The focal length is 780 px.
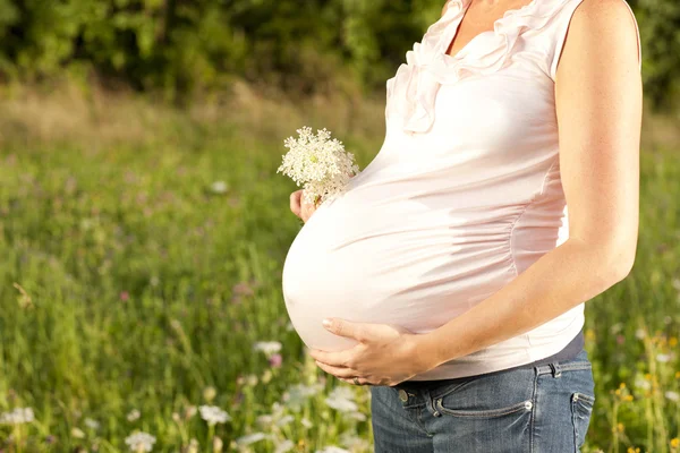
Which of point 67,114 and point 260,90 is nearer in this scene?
point 67,114

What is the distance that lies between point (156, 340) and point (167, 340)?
0.63 feet

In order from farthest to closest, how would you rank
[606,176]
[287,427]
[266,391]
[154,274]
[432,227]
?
[154,274] → [266,391] → [287,427] → [432,227] → [606,176]

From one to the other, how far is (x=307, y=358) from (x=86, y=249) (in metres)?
2.36

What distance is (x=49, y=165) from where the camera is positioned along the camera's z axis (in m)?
6.72

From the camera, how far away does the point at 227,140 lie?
8641 millimetres

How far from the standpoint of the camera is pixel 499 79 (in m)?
1.13

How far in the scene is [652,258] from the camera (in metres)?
4.01

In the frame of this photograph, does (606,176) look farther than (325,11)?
No

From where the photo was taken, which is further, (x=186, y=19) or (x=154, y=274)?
(x=186, y=19)

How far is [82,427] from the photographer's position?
8.38ft

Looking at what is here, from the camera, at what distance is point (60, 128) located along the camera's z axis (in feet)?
27.5

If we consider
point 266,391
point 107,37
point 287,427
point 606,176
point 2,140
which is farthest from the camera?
point 107,37

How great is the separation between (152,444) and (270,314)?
98 cm

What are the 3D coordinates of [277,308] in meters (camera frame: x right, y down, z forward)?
(-0.27, 0.35, 3.27)

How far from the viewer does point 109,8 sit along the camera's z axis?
11.4 metres

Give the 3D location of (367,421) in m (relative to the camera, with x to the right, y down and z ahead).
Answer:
(0.08, 0.58, 2.31)

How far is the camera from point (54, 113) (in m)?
8.59

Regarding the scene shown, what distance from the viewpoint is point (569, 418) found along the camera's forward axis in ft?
3.82

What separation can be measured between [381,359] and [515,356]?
20 cm

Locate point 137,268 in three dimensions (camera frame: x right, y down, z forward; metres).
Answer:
(-1.06, 0.22, 4.07)

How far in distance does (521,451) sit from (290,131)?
817 centimetres

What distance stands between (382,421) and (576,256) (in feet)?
1.72
